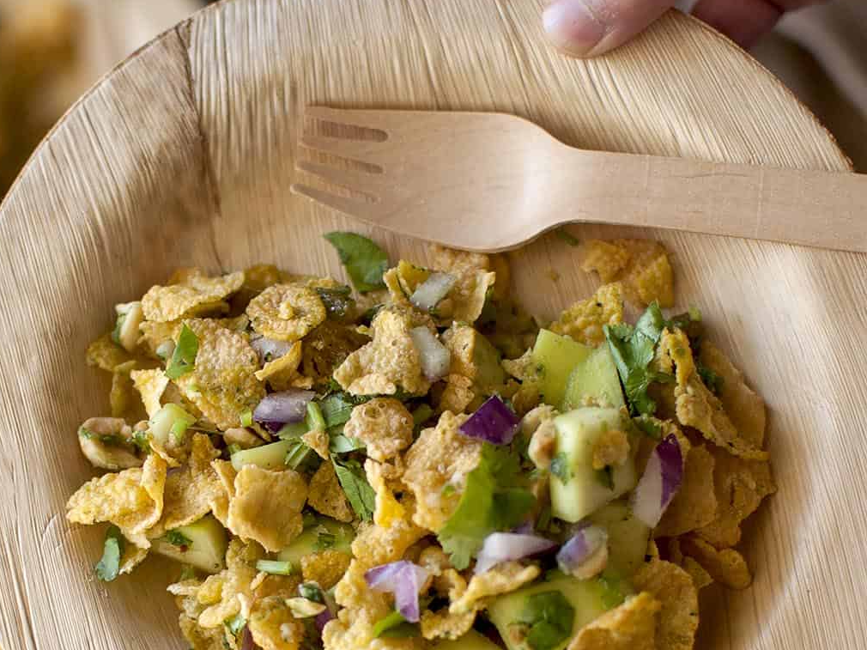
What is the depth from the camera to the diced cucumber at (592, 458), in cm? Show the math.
Opposite edges: (580, 408), (580, 522)
Actual span across the line of sight ≈ 2.1 cm
Span in the image = 522 − 408 = 114 px
Focal length ≈ 2510 px
Depth = focal length × actual span / span in the image = 2510 × 2.1 / 114 = 46.2 cm
